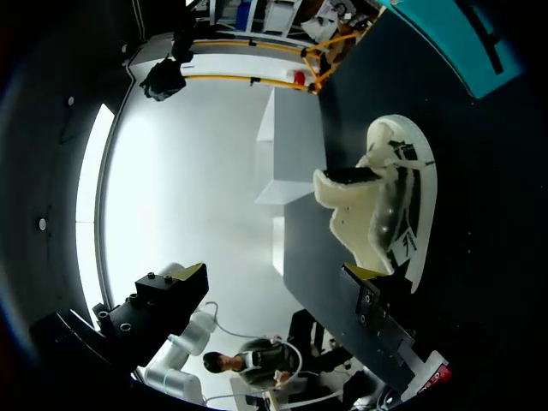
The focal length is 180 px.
Kindly provide the distance between the spot at (318,141) and the spot at (241,259). In m, please.
=> ~1.35 m
Kindly provide the distance between the spot at (355,105) and the spot at (352,122). In m, please.
=> ~0.04 m
Kindly provide the distance between the spot at (244,294) and the spot at (122,175). In m, please.
=> ~1.77 m
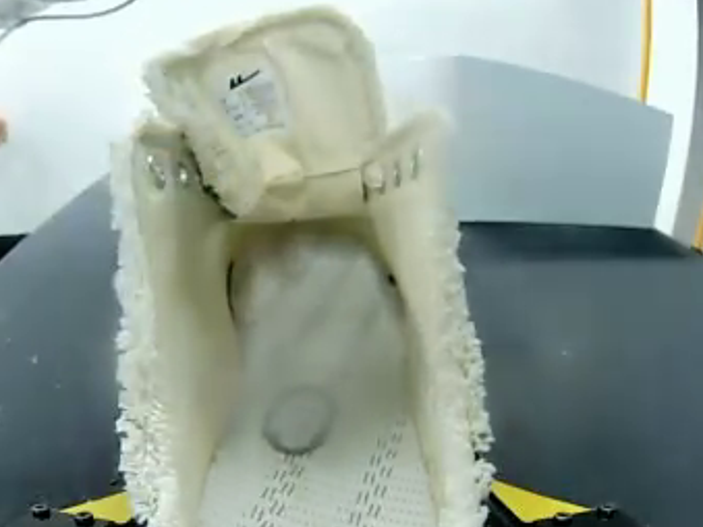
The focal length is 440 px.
Kindly provide the distance between the spot at (681,391) and the spot at (79,15). In m, please.
=> ~1.72 m
Kindly provide the distance between the spot at (610,503) and the spot at (523,415). In m, please.
=> ~0.05 m
Kindly provide the distance between the spot at (83,214) and the spot at (569,295). In m, please.
=> ~0.44 m
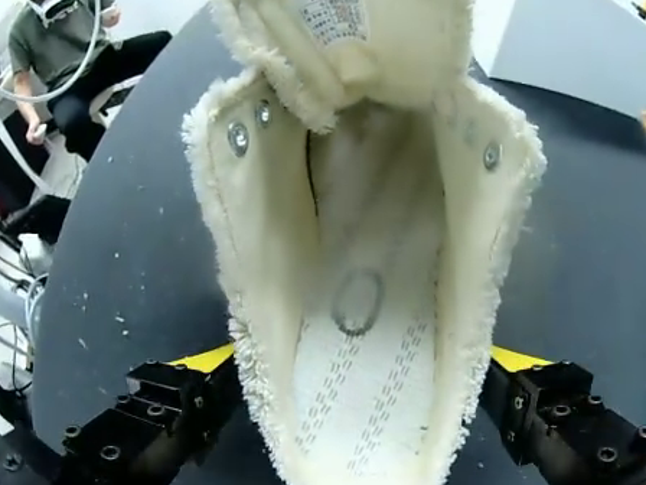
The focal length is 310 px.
Kindly provide the distance between the spot at (136,287) and the spot at (548,106). In m, please.
=> ~0.38 m
Kindly provide the distance between the spot at (280,71) and the spot at (310,413). In m, please.
=> ~0.13 m
Kindly provide the distance between the spot at (604,188) and the spot at (312,335). In m, please.
=> ~0.27 m
